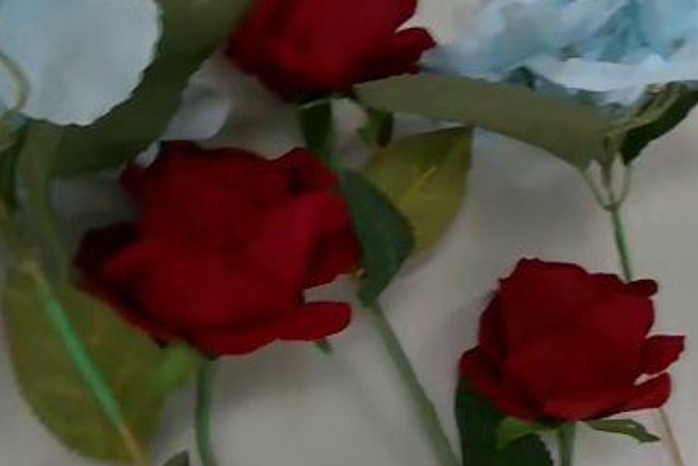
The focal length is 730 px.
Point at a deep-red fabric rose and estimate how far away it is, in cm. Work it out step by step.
Location: (542, 338)
Edges: (480, 327), (668, 366)
Span in the image = √((668 - 480)² + (366 - 327)²) = 192 px
Actual span ≈ 7.9 cm
Depth = focal length · actual span / span in the image = 730 · 7.9 / 192 = 30.0 cm
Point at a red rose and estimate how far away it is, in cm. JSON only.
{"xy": [207, 250], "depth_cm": 21.5}
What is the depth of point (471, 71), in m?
0.28
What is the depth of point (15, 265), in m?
0.22
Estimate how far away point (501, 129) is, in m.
0.27
